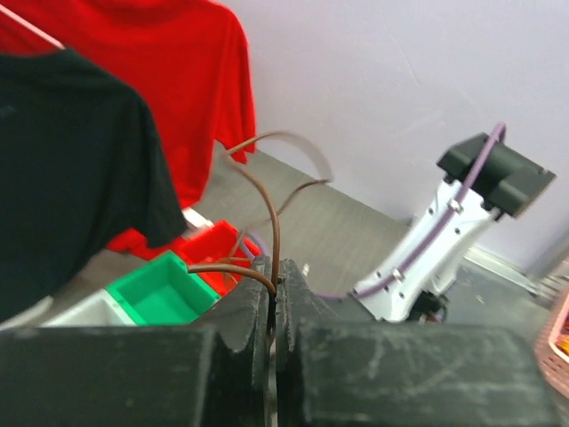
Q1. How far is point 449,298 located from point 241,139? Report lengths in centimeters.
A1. 54.2 centimetres.

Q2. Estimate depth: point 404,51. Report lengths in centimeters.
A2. 77.3 centimetres.

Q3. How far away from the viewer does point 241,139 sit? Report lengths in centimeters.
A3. 79.0 centimetres.

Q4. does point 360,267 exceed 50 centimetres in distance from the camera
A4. Yes.

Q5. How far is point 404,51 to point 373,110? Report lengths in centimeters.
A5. 13.8 centimetres.

